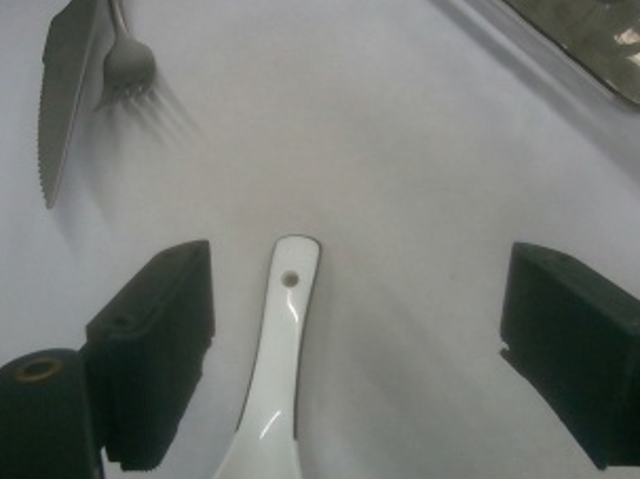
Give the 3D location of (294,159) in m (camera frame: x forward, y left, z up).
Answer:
(0.186, 0.010, 0.032)

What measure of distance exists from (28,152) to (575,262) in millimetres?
206

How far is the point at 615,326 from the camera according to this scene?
6.9 cm

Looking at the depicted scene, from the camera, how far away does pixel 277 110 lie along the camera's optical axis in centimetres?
19.4

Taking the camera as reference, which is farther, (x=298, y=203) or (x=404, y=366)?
(x=298, y=203)

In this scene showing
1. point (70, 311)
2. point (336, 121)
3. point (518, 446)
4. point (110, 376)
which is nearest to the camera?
point (110, 376)

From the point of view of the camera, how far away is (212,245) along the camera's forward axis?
0.174 meters

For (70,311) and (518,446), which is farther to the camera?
(70,311)

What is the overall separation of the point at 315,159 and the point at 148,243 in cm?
7.3

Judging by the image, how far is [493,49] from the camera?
7.89 inches

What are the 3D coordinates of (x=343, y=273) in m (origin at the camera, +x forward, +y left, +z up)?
(0.169, -0.008, -0.012)

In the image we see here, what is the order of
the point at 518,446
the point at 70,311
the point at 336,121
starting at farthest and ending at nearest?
the point at 336,121, the point at 70,311, the point at 518,446

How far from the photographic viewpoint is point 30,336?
0.540 ft

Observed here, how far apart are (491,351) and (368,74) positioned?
4.85 inches

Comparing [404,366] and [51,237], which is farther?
[51,237]

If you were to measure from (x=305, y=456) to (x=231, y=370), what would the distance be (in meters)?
0.037

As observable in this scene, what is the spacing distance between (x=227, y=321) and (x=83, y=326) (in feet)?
0.173

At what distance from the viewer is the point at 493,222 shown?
6.81 inches

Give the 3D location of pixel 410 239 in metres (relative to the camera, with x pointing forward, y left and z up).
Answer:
(0.172, -0.034, 0.000)

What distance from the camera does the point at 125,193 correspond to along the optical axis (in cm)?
18.4

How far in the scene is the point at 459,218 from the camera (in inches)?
6.86

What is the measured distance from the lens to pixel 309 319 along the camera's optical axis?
0.536 ft
